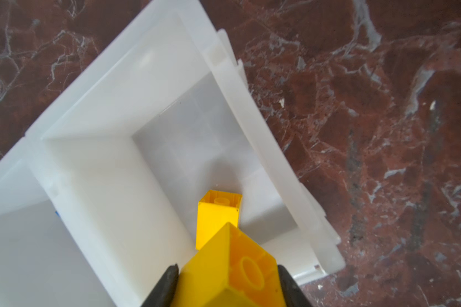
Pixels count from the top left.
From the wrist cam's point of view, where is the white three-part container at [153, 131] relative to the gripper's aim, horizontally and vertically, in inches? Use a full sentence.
For a straight-on approach to the white three-part container, shift the end effector 2.5 in left and 1.4 in up.

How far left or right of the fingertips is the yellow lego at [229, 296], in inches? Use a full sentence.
Laterally, the yellow lego at [229, 296] lies away from the gripper tips by 0.1 in right.

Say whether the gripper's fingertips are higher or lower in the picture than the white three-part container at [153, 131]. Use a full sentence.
In the picture, the gripper's fingertips appear lower than the white three-part container at [153, 131].

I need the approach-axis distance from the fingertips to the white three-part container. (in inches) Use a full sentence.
The axial distance from the jaws to the white three-part container is 4.3 in.

